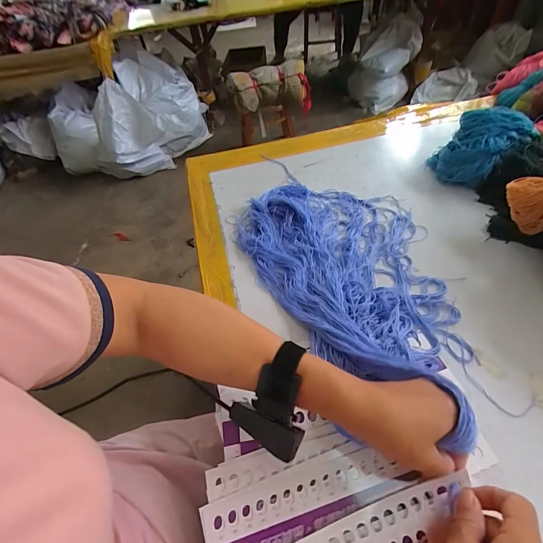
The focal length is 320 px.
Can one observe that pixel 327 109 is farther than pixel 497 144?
Yes

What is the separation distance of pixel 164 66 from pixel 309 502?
7.526 feet

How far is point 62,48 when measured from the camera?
5.582 feet

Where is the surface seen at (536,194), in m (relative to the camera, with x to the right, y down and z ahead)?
(0.376, -0.109, 0.452)

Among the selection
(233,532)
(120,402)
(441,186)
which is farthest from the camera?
(441,186)

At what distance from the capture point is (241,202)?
62.6cm

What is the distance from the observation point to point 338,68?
2.442 meters

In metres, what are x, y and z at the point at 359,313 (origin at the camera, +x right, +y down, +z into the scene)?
(0.115, 0.055, 0.415)

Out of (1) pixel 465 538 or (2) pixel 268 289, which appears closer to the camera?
(1) pixel 465 538

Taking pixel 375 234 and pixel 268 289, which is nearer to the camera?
pixel 268 289

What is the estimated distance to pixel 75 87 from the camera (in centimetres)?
202.4

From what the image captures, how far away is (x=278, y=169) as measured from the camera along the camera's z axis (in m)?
0.683

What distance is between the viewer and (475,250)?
1.617 ft

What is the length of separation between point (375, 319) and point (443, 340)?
8.5cm

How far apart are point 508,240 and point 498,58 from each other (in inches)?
93.90

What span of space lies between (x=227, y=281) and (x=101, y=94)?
1.608 metres

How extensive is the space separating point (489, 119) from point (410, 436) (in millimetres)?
567

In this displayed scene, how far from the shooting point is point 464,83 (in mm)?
2070

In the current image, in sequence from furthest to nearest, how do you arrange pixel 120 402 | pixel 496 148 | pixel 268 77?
pixel 268 77 > pixel 496 148 > pixel 120 402

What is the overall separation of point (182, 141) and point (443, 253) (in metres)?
1.973

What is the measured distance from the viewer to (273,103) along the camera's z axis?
1.793 m

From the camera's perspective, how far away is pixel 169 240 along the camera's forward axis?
1.577m

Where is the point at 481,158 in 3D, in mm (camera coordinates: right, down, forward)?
(366, -197, 557)
